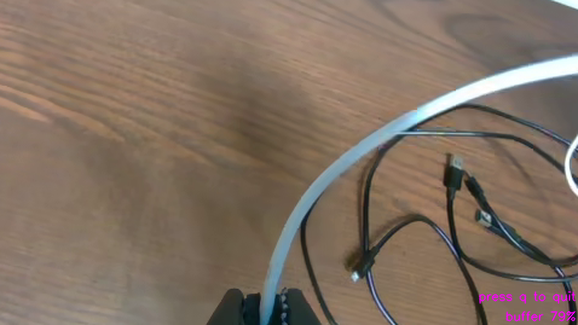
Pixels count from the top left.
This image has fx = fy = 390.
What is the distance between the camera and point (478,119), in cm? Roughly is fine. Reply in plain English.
In this image, the depth of point (478,119) is roughly 43 centimeters.
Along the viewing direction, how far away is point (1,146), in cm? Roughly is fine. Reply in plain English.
In this image, the depth of point (1,146) is roughly 29 centimeters.
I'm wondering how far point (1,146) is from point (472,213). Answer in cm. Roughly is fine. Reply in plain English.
The distance from point (472,213) to point (1,146) is 41 centimeters.
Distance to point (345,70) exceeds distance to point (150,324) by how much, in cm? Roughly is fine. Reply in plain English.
Measured from the camera, point (345,70) sits behind point (150,324) by 13 centimeters.
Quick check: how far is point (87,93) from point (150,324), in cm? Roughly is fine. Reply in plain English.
The distance separating point (87,93) and point (150,324) is roughly 20 centimeters.
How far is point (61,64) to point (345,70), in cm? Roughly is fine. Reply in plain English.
Point (61,64) and point (345,70) are 27 centimeters apart.
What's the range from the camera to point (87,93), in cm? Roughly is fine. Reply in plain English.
In camera coordinates, point (87,93) has a depth of 33 centimeters.
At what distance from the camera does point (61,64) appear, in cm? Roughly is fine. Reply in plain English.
Seen from the camera, point (61,64) lies at a depth of 33 centimeters.
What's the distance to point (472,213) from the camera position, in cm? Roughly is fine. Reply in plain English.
Measured from the camera, point (472,213) is 38 centimeters away.
